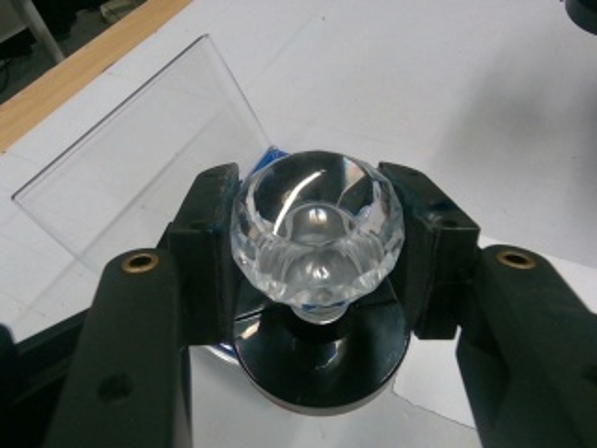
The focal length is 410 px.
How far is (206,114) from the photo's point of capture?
24.3 cm

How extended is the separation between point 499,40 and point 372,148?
182mm

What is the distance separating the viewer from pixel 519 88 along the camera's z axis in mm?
321

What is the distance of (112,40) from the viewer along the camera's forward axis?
450 millimetres

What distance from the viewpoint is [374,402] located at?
7.53 inches

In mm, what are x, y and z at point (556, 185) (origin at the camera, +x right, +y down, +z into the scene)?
(164, -24, 260)

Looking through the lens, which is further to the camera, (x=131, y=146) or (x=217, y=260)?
(x=131, y=146)

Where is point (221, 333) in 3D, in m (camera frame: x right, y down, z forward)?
(-0.016, 0.023, 0.084)

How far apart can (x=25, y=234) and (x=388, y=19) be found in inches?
14.59

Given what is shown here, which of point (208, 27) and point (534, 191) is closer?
point (534, 191)

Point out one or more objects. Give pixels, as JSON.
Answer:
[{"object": "stamp", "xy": [316, 228]}]

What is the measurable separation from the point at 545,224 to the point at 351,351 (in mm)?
196

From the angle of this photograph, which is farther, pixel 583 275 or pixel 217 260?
pixel 583 275

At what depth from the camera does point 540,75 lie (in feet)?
1.077

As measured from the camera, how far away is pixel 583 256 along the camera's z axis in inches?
9.00

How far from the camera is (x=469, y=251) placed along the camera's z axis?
0.079m

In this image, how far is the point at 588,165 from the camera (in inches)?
10.57

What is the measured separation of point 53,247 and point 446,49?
1.162 ft
